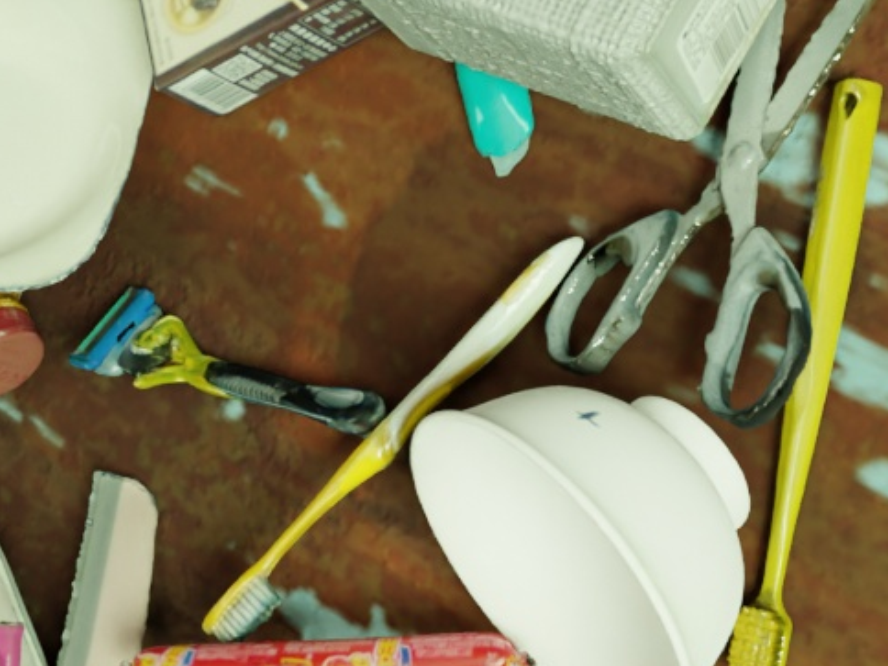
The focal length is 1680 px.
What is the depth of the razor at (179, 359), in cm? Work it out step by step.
Edge pixels: (93, 324), (386, 415)
Actual span parallel to the image plane ≈ 11.6 cm
Apparent span = sqrt((386 - 93)^2 + (415 - 324)^2) = 307 px
Depth = focal length * actual span / apparent span = 1680 * 11.6 / 307 = 63.5 cm
